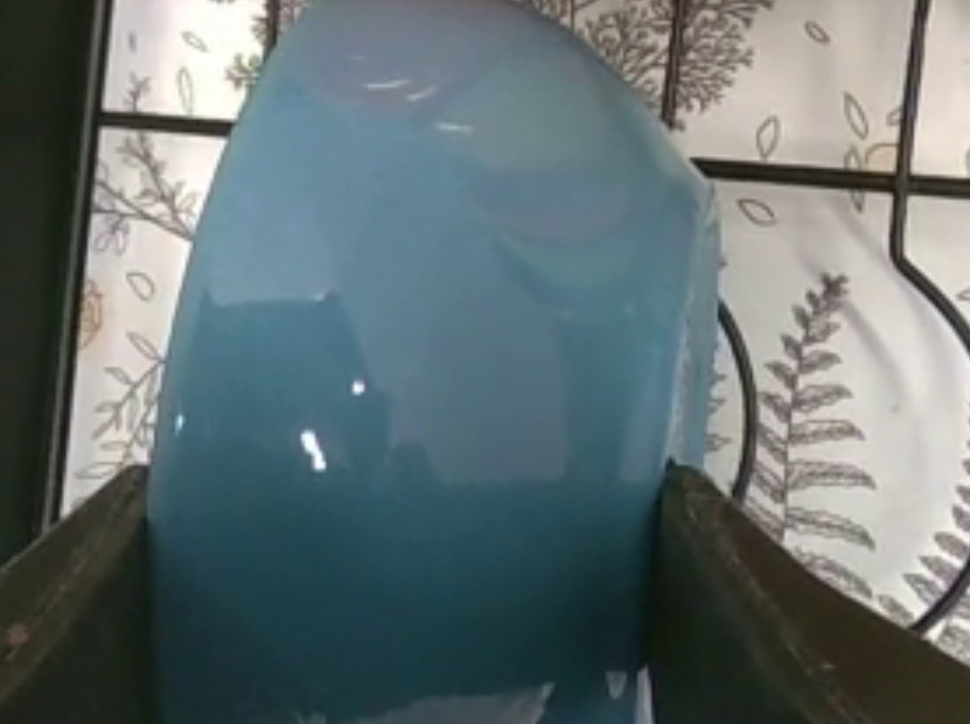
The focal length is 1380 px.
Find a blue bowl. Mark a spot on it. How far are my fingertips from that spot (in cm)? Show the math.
Where the fingertips would meet: pixel (412, 500), depth ≈ 14.9 cm
Blue bowl: pixel (435, 386), depth ≈ 12.6 cm
Forward = object depth − fingertip depth = 12.6 − 14.9 = -2.3 cm
Right of the fingertips ≈ 0.2 cm
Down from the fingertips ≈ -1.3 cm
Distance = √(forward² + right² + down²) = √((-2.3)² + 0.2² + (-1.3)²) = 2.6 cm
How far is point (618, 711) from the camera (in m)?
0.141
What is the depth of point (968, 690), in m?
0.086
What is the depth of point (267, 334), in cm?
12.4
